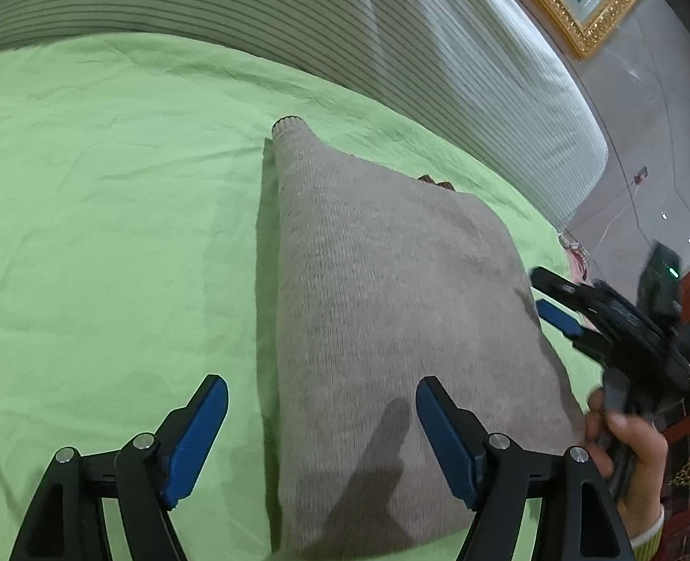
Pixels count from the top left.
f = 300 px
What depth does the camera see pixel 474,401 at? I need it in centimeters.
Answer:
It's about 14.4 cm away.
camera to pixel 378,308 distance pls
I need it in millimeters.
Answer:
It's roughly 143 mm from the lens.
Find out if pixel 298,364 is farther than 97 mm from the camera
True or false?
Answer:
true
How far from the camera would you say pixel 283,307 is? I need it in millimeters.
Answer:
Maybe 146 mm.
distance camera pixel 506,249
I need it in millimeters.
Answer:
245 mm, roughly.
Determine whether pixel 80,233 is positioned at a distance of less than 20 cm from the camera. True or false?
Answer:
true
